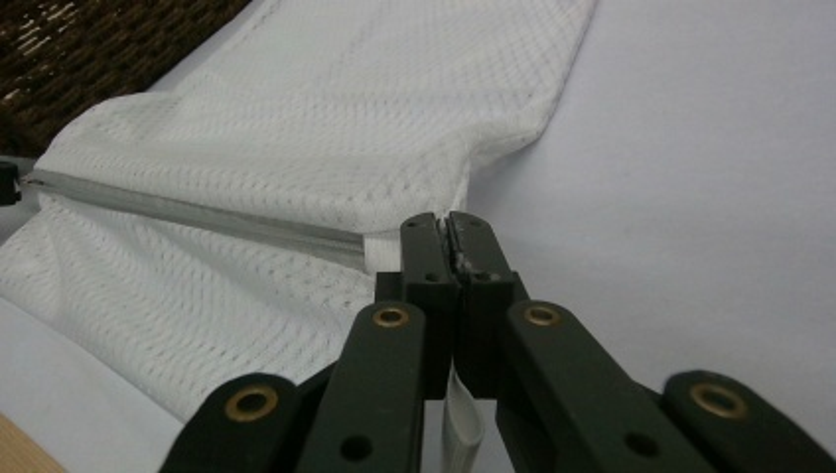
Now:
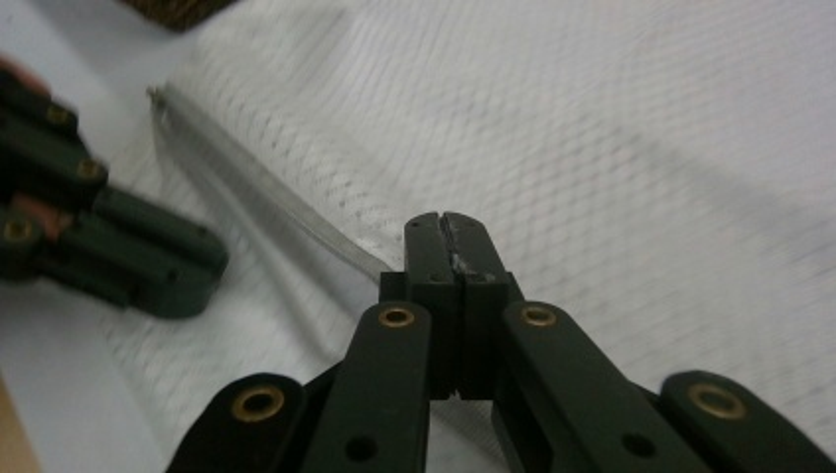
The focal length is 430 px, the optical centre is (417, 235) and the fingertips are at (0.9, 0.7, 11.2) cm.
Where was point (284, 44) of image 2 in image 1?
[122, 125]
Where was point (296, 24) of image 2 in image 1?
[129, 113]
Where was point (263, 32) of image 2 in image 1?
[105, 123]
